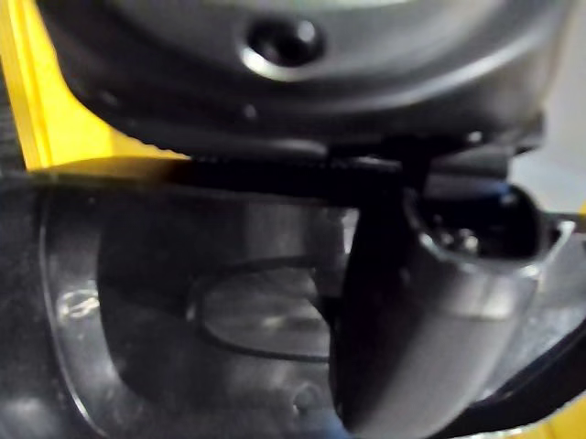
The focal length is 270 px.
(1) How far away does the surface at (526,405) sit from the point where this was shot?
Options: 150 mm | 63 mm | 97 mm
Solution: 150 mm
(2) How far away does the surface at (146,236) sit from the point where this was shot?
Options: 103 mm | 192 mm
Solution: 103 mm
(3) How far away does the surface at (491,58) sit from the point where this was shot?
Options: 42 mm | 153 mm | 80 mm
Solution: 42 mm
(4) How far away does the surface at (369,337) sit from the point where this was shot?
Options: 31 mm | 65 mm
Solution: 65 mm
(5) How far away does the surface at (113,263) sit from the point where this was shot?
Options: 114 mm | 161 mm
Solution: 114 mm
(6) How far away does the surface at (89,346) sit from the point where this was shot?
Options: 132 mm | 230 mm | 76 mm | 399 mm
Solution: 132 mm
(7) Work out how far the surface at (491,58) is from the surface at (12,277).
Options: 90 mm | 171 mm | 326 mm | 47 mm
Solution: 171 mm
